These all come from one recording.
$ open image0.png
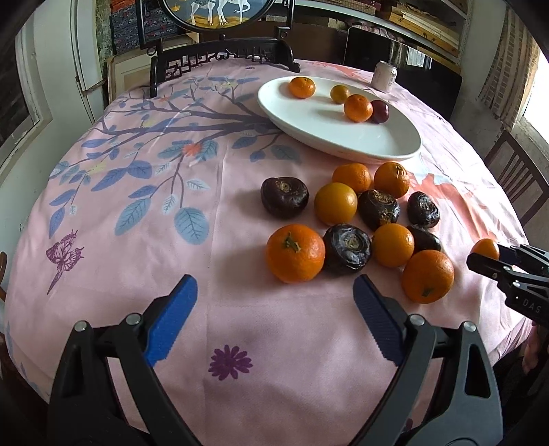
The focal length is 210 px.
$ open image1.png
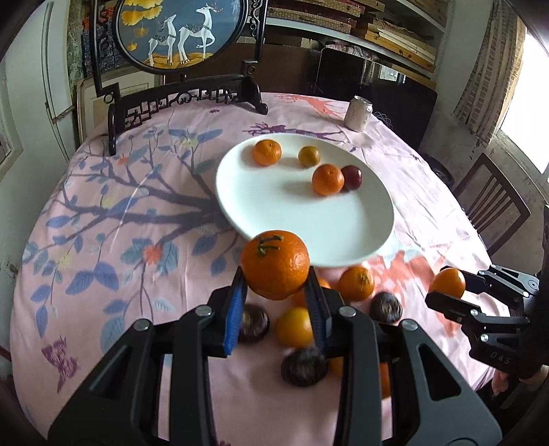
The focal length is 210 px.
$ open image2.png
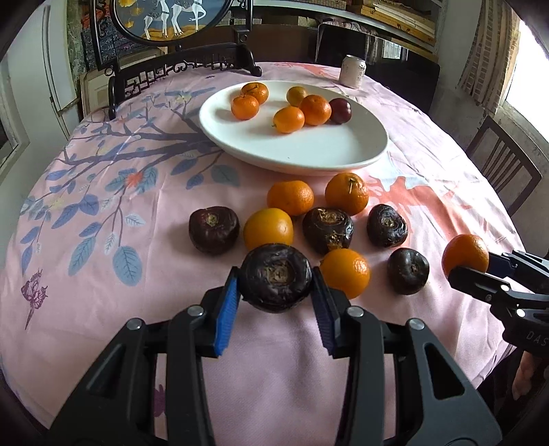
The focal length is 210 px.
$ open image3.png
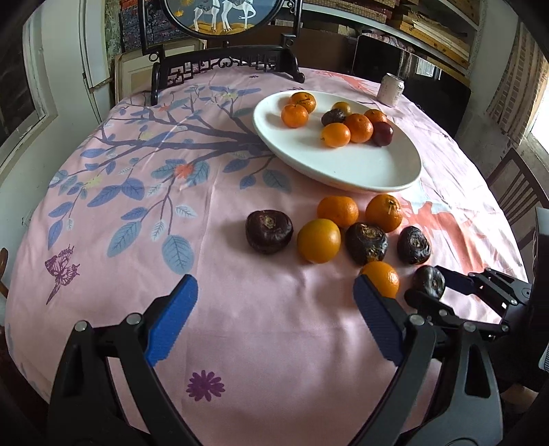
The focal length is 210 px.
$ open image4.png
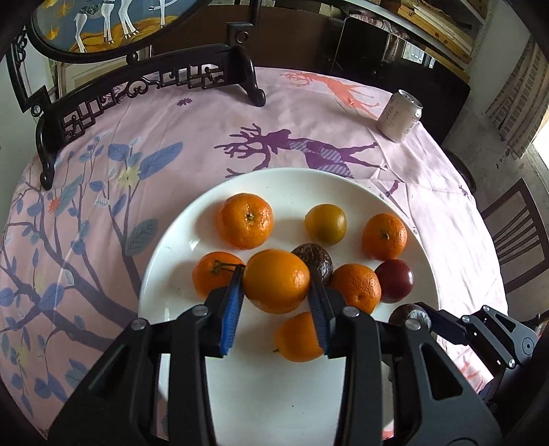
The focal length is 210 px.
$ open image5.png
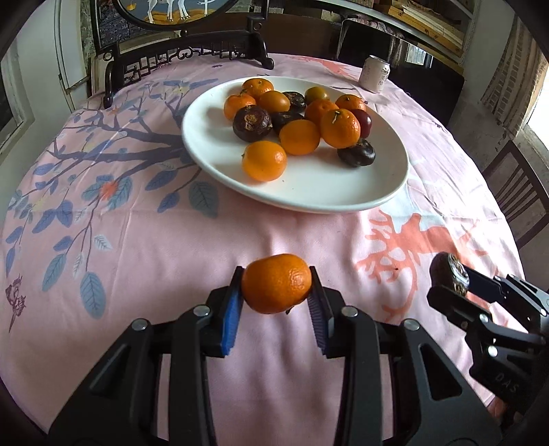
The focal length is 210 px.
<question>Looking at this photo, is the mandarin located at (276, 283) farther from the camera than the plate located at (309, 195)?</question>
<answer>no</answer>
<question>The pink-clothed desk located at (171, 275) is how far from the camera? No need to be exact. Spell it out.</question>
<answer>thirteen centimetres</answer>
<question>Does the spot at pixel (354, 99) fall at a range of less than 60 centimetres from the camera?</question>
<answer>yes</answer>
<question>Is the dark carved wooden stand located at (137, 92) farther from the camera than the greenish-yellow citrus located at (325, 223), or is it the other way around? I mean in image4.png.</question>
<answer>the dark carved wooden stand</answer>
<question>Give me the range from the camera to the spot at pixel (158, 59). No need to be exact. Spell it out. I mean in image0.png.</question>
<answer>thirty-three centimetres</answer>
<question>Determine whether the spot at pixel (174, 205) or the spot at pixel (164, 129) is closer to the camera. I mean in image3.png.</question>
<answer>the spot at pixel (174, 205)</answer>
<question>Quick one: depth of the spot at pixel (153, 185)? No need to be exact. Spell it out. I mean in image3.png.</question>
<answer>twenty-one centimetres</answer>
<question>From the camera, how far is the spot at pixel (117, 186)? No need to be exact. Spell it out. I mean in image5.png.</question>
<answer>seventeen centimetres</answer>
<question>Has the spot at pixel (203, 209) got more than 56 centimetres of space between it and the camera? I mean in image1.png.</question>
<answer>no</answer>
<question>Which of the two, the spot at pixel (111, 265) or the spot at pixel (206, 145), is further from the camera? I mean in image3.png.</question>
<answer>the spot at pixel (206, 145)</answer>
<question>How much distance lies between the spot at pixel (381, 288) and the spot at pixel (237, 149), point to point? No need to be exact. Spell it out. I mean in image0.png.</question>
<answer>twenty centimetres</answer>
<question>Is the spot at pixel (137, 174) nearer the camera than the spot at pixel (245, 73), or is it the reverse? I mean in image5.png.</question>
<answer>the spot at pixel (137, 174)</answer>
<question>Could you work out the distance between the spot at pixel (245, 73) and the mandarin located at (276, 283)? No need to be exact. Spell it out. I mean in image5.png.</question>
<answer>forty-three centimetres</answer>
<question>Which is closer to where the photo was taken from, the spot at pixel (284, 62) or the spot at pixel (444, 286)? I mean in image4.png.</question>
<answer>the spot at pixel (444, 286)</answer>
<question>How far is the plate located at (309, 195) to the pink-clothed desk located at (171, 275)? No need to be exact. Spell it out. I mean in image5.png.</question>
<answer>thirteen centimetres</answer>
